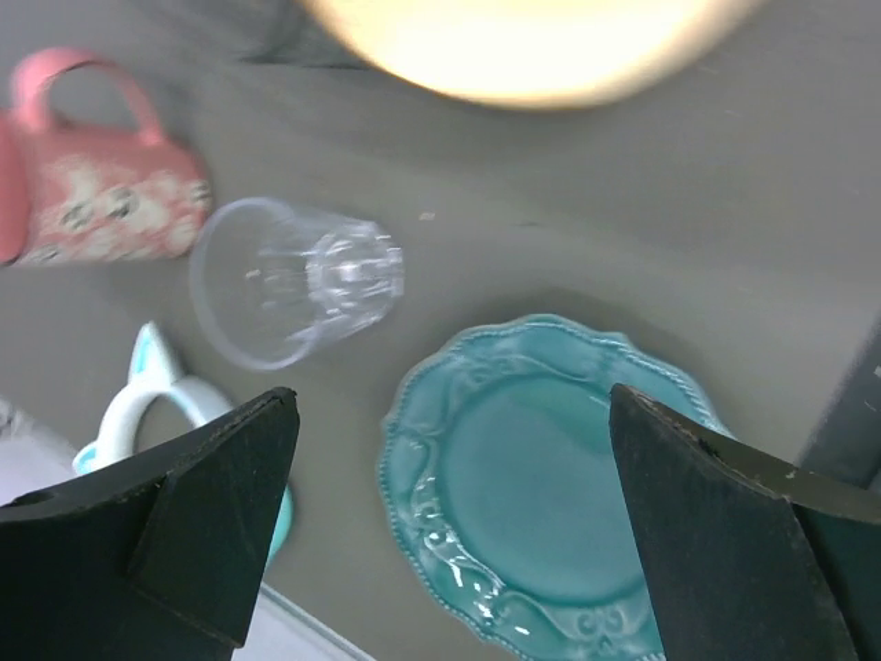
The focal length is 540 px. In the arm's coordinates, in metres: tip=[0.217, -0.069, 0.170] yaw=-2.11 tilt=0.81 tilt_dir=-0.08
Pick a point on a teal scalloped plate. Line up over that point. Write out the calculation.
Teal scalloped plate: pixel (500, 485)
Going straight down, the gripper lands at: (568, 329)
Error right in the image ≈ -0.041 m
Error up in the image ≈ -0.098 m
Image right, in the arm's axes = (cos(yaw), sin(yaw)) = (cos(-2.11), sin(-2.11)) = (-0.513, -0.858)
Image up, in the arm's axes = (-sin(yaw), cos(yaw)) = (0.858, -0.513)
Move = error right × image right + error up × image up = -0.041 × (-0.513, -0.858) + (-0.098) × (0.858, -0.513) = (-0.063, 0.085) m
Goal = tip + move = (0.217, -0.069) + (-0.063, 0.085) = (0.154, 0.016) m
Distance to move = √((-0.063)² + 0.085²) = 0.106 m
Lined up before moving (within 0.02 m)? 0.106 ≥ 0.02, so no
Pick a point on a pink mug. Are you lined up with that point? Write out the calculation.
Pink mug: pixel (90, 193)
Going straight down, the gripper lands at: (568, 329)
Error right in the image ≈ -0.255 m
Error up in the image ≈ 0.072 m
Image right, in the arm's axes = (cos(yaw), sin(yaw)) = (cos(-2.11), sin(-2.11)) = (-0.513, -0.858)
Image up, in the arm's axes = (-sin(yaw), cos(yaw)) = (0.858, -0.513)
Move = error right × image right + error up × image up = -0.255 × (-0.513, -0.858) + 0.072 × (0.858, -0.513) = (0.193, 0.182) m
Goal = tip + move = (0.217, -0.069) + (0.193, 0.182) = (0.410, 0.113) m
Distance to move = √(0.193² + 0.182²) = 0.265 m
Lined up (within 0.02 m)? 0.265 ≥ 0.02, so no
